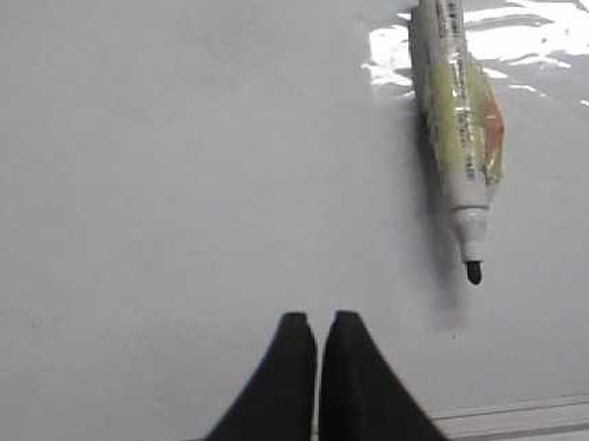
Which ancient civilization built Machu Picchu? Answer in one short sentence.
Machu Picchu was built by the Inca.
I need to know which of the white marker seen at <457, 119> and the spot seen at <86, 141> is farther from the camera. Answer in JSON.
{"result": "spot seen at <86, 141>"}
How far is the spot seen at <86, 141> away from the white marker seen at <457, 119>? Use inches. Answer in JSON.
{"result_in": 5.7}
Work out how far the surface at <206, 281> is from the camera's viewpoint. Use inches. Answer in JSON.
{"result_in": 10.1}
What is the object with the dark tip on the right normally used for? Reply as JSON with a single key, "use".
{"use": "writing or drawing"}
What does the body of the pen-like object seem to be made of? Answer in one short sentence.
Its body seems to be made of plastic.
Give me the depth of the surface at <90, 164>. Use inches. Answer in JSON.
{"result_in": 10.7}
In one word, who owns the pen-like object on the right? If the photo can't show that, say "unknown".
Unknown
